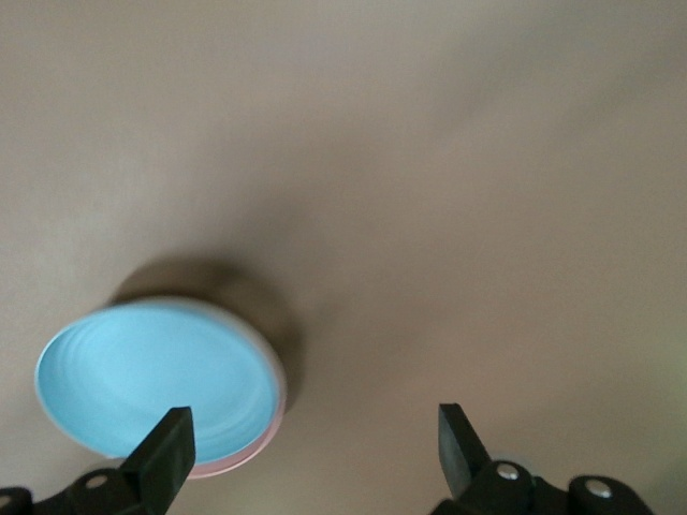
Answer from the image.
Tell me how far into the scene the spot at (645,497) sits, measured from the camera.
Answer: 0.477 metres.
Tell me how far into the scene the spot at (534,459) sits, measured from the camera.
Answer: 0.448 metres.
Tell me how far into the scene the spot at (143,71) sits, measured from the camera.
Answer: 0.289 metres.
